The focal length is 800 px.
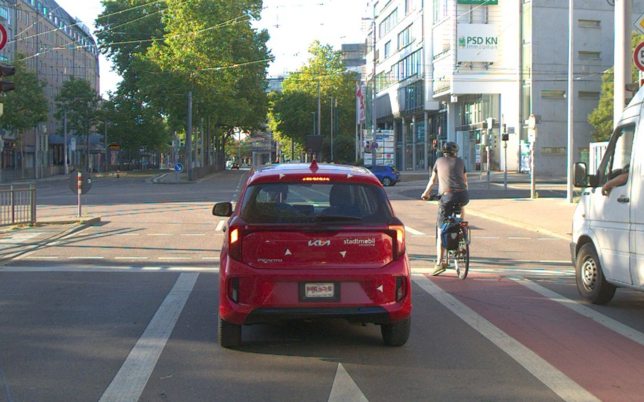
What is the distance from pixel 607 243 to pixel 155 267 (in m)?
6.13

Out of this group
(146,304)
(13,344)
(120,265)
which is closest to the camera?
(13,344)

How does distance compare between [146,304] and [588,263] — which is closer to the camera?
[146,304]

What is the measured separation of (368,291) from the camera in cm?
637

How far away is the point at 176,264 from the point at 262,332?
582 centimetres

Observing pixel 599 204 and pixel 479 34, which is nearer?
pixel 599 204

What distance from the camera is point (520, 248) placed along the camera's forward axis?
14.8m

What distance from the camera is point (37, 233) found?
53.8 ft

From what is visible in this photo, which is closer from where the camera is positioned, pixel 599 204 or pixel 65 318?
pixel 65 318

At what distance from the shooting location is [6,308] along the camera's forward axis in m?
8.25

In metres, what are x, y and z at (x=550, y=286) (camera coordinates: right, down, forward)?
(2.94, 1.05, 10.30)

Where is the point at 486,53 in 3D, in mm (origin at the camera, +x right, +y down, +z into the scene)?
(14011, -11988, 67266)

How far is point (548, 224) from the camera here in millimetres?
19504

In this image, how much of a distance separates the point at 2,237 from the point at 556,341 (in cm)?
1217

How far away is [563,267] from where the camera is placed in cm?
1212

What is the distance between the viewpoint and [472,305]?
8691 mm

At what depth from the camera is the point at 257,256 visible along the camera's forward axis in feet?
20.7

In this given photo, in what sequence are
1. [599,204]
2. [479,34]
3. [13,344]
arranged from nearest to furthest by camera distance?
1. [13,344]
2. [599,204]
3. [479,34]

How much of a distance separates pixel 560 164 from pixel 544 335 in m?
58.9

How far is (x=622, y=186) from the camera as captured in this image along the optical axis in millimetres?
8442

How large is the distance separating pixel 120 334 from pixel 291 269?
1.90 metres

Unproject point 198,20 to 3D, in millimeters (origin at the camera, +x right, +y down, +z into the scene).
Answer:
(-9851, -13758, 63384)

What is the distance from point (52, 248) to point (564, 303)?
28.6ft
